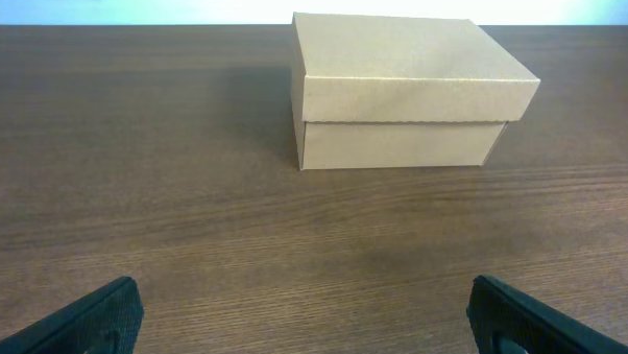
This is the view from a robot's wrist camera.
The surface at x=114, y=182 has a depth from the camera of 29.9 cm.
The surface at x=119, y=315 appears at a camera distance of 8.5 cm.
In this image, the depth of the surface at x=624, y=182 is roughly 35.8 cm.
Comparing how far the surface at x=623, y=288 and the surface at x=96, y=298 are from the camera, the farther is the surface at x=623, y=288.
